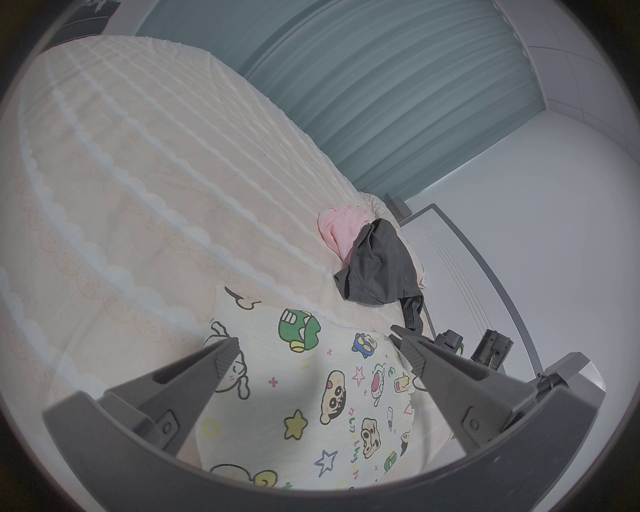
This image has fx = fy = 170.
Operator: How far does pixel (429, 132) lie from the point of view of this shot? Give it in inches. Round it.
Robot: Around 43 inches
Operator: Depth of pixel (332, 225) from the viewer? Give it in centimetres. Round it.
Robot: Around 36 centimetres
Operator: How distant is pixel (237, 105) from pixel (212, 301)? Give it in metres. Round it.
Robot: Around 0.59 metres
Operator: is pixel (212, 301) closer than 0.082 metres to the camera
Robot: No
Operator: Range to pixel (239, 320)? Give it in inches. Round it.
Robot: Around 5 inches
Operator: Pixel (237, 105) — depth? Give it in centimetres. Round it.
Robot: Around 39 centimetres
